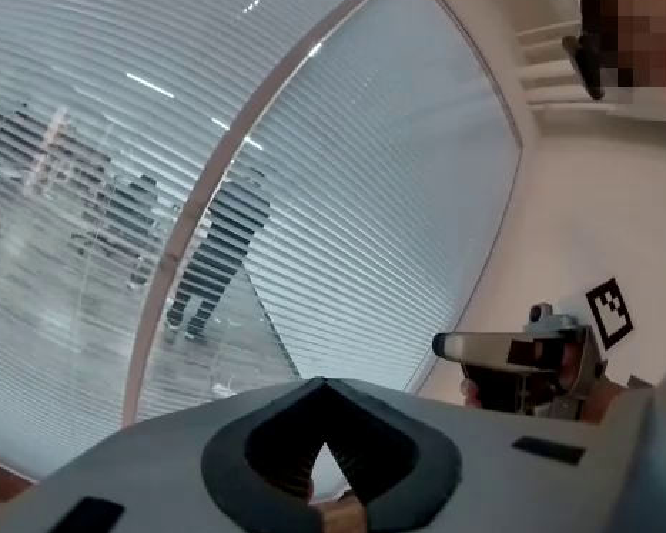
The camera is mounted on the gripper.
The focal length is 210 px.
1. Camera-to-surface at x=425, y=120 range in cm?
57
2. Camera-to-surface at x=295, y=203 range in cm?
45
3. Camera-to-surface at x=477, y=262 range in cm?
89
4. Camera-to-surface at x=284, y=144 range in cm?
41
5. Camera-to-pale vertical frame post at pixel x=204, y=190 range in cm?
35
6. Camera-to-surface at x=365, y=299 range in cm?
61
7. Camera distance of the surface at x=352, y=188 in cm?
51
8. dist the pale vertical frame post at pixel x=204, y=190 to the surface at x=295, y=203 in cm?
19
